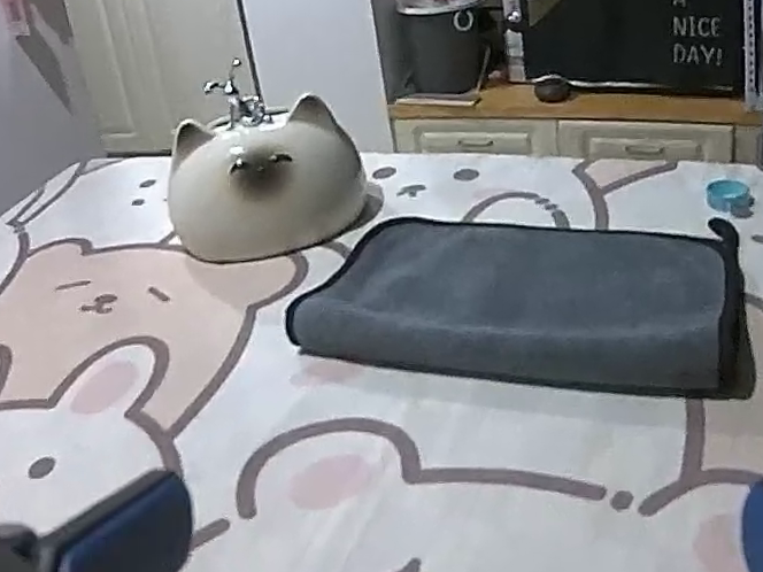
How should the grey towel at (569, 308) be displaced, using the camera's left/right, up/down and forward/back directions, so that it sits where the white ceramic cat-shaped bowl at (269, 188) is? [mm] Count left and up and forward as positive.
+236, +97, +110
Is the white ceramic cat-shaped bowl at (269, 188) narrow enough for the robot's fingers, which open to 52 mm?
no
